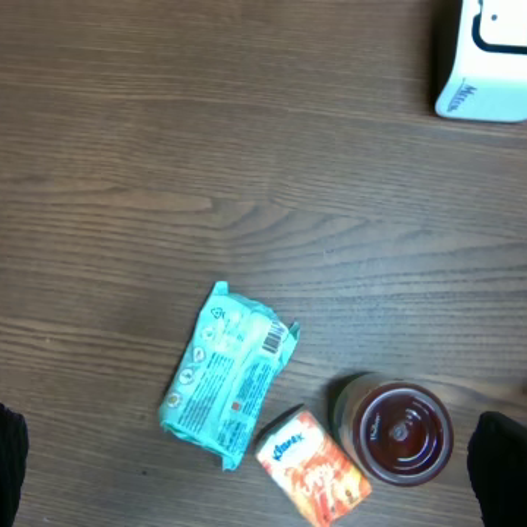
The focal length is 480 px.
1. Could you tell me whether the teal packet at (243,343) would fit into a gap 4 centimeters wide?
No
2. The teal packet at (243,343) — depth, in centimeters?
Approx. 36.6 centimeters
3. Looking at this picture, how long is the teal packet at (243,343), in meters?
Approx. 0.114 meters
